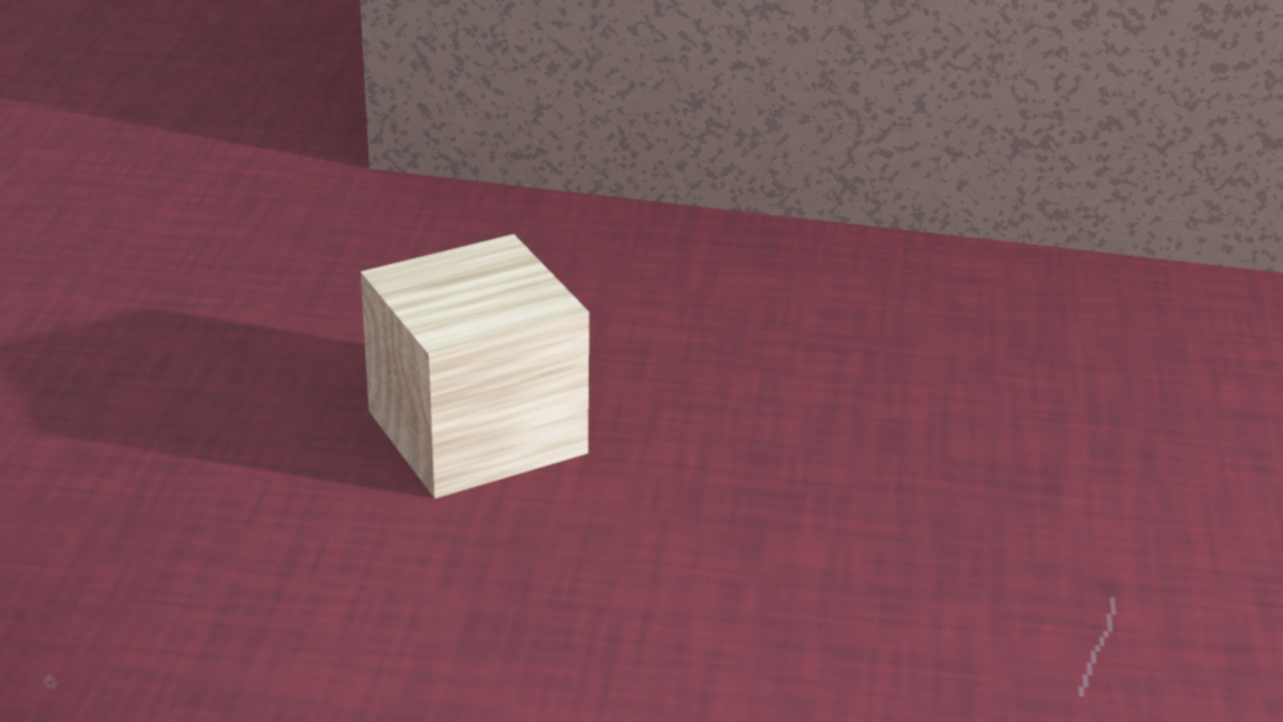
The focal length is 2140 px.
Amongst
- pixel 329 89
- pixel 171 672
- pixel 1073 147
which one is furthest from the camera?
pixel 329 89

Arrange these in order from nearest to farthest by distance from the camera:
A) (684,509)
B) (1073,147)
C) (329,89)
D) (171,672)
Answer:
(171,672)
(684,509)
(1073,147)
(329,89)

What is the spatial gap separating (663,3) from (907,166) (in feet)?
0.174

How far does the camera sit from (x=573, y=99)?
1.292ft

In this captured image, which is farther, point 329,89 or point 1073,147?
point 329,89

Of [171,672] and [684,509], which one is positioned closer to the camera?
[171,672]

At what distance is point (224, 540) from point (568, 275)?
91 millimetres

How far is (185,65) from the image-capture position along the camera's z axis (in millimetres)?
447

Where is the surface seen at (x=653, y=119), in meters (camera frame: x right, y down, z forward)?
(0.002, -0.044, 0.393)

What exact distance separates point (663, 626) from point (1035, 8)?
0.135 meters

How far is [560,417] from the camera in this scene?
12.89 inches

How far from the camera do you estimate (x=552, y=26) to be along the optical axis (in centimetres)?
38.7

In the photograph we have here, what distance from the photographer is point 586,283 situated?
1.236 feet

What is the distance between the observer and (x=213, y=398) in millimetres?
345

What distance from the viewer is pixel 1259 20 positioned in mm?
361

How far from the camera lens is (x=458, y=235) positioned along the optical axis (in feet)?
1.279

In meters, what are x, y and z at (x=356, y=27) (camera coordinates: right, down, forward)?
(-0.062, -0.072, 0.464)

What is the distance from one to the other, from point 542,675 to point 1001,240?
5.68 inches

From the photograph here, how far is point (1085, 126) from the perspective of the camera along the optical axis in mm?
377

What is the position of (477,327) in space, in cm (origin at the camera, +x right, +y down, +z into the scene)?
(-2.4, -0.5, 31.5)

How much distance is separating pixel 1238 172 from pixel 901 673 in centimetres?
13.2

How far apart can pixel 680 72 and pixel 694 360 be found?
0.197ft

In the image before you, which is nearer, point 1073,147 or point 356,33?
point 1073,147
